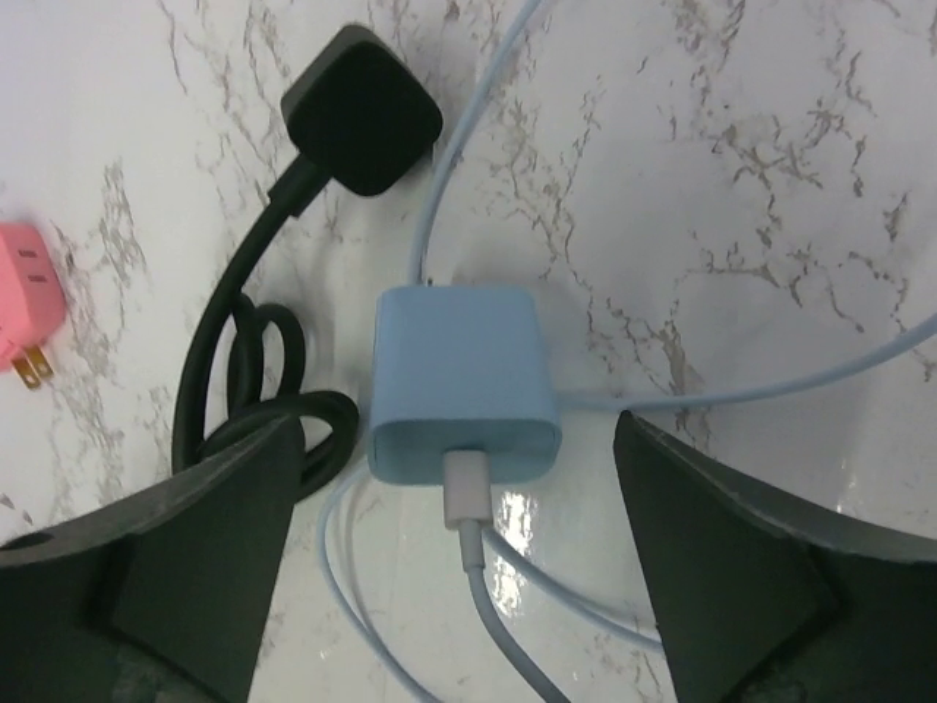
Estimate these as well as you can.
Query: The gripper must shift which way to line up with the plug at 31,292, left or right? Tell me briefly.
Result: Left.
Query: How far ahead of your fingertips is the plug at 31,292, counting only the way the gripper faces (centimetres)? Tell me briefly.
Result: 10.3cm more.
